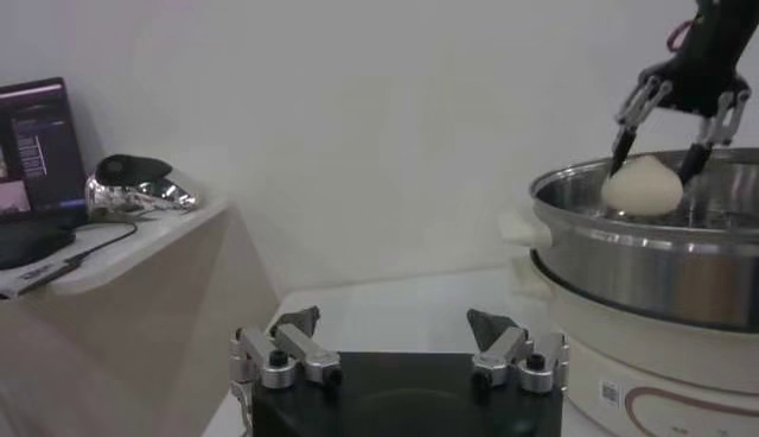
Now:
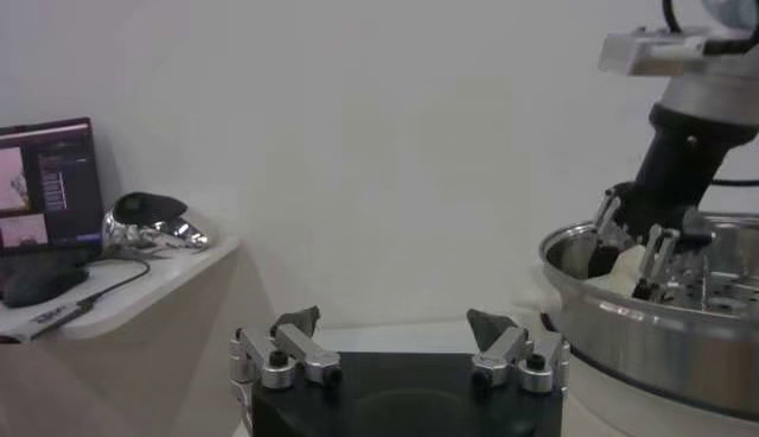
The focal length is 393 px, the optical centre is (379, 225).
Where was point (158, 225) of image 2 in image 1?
[143, 186]
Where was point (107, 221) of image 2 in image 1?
[90, 186]
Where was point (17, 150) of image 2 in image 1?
out of view
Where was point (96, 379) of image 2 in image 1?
[93, 346]
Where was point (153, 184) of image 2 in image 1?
[136, 147]
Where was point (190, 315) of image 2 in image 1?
[183, 279]
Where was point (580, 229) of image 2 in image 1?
[570, 172]
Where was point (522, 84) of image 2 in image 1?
[511, 30]
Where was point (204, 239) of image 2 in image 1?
[192, 200]
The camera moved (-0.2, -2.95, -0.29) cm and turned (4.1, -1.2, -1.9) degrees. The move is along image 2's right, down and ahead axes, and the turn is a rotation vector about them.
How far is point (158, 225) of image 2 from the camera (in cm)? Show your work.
Same point in image 1: (143, 186)
Lens distortion: small
With the camera's turn undone = (143, 186) rotated by (-4.1, 1.2, 1.9) degrees = (156, 207)
Disparity in y = 207 - 225 = -18 px
Pixels from centre = 207 - 225 = -18 px
Depth = (focal length × move down - pixels from centre × move ahead) / disparity = (393 × (-2.95) - (-18) × (-0.29)) / (-18) = (-1159.35 - 5.22) / (-18) = -1164.57 / (-18) = 64.7 cm
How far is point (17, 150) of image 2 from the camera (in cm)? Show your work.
Same point in image 1: out of view, so can't triangulate
Depth ≈ 70.3 cm
